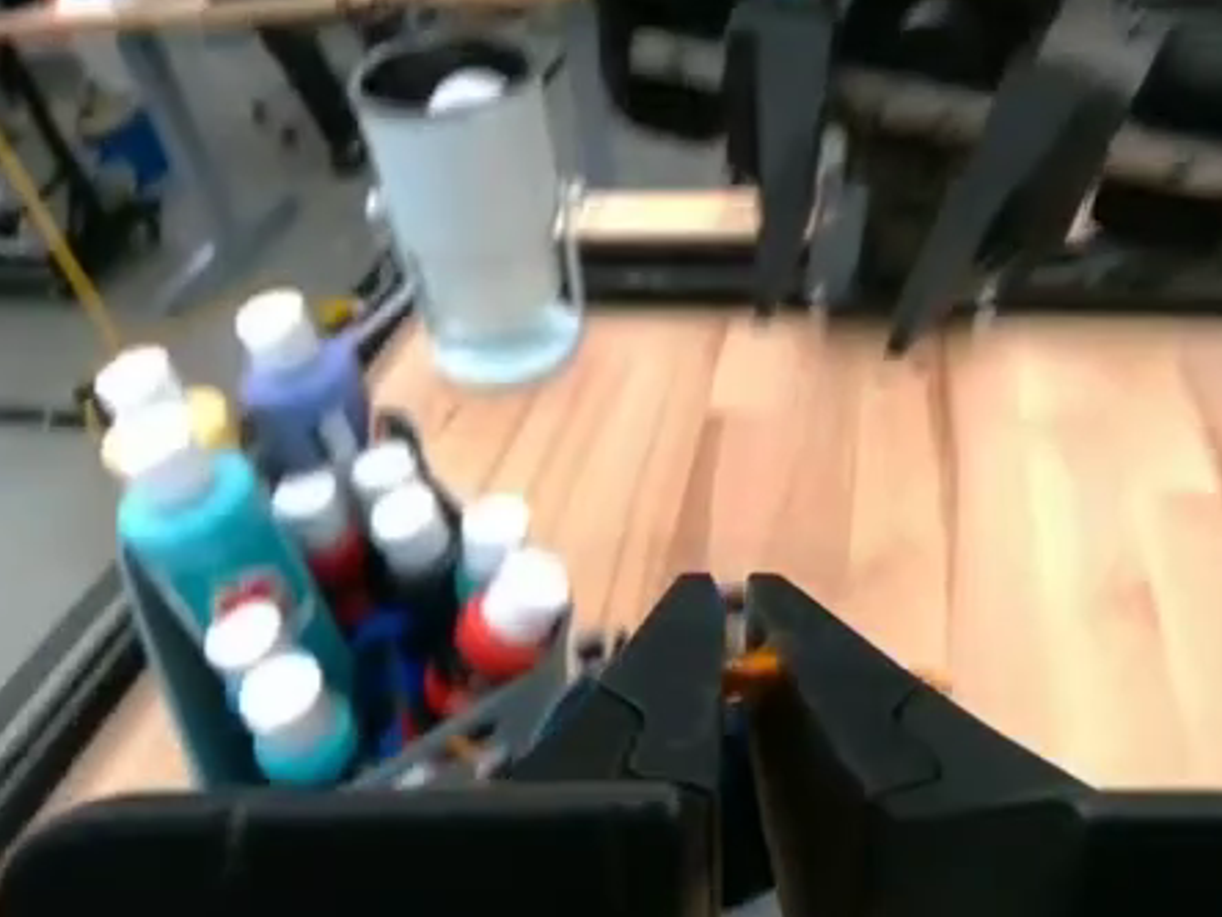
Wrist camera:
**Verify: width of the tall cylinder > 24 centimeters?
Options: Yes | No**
No

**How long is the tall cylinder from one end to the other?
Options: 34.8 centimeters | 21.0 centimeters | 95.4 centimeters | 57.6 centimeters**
21.0 centimeters

